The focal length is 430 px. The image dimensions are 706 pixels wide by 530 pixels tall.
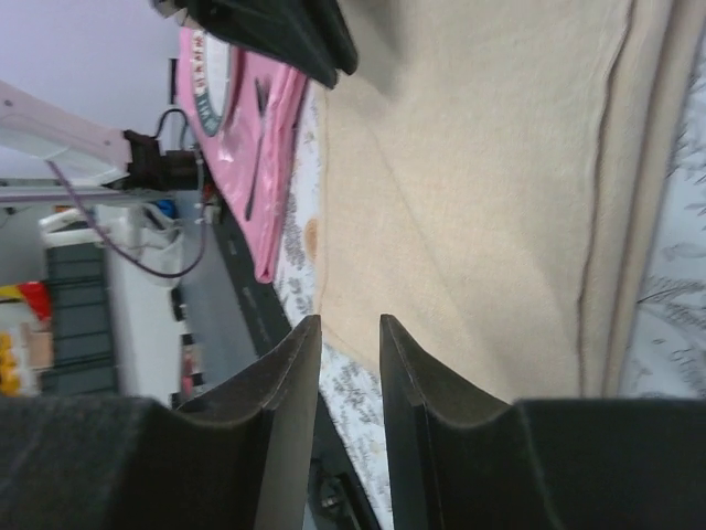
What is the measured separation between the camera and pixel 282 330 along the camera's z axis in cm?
47.0

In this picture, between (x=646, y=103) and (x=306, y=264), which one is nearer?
(x=646, y=103)

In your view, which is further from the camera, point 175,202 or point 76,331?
point 76,331

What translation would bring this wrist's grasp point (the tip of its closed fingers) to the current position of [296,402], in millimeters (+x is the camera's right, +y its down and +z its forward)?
(-10, 8, -62)

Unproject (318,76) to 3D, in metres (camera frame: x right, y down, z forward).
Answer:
(-0.018, -0.098, 0.219)

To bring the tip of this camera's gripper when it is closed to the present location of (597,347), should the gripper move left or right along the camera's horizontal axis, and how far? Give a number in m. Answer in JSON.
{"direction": "right", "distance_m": 0.097}

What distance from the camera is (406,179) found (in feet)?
0.844

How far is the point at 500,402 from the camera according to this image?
0.253 ft

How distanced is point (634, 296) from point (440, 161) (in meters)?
0.116

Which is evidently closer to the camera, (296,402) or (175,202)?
(296,402)

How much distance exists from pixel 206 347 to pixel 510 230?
0.783m

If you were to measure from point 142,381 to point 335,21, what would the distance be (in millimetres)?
2575

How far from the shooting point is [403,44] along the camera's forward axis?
0.813ft

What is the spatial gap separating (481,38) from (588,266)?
4.56 inches

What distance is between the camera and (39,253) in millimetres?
1216

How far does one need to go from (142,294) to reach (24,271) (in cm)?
162.7

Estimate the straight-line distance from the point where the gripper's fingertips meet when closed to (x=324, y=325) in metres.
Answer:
0.230

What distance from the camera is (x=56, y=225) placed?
146.1 cm

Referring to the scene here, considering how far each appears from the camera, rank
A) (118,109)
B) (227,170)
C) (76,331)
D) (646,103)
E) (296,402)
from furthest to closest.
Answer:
1. (76,331)
2. (118,109)
3. (227,170)
4. (646,103)
5. (296,402)

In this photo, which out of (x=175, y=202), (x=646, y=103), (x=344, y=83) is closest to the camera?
(x=646, y=103)

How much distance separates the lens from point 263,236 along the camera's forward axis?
0.435 m

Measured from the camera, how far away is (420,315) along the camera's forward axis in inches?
10.26

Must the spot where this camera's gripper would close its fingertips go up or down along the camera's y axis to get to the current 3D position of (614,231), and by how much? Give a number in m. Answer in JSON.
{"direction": "up", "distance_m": 0.033}

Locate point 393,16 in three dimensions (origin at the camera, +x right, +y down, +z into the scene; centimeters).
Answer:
(2.3, -14.9, 25.3)

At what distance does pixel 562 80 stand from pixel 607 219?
5.8 cm

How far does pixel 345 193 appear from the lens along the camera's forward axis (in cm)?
31.8

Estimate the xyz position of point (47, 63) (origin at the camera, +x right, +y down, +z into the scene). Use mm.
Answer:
(-535, -361, 750)
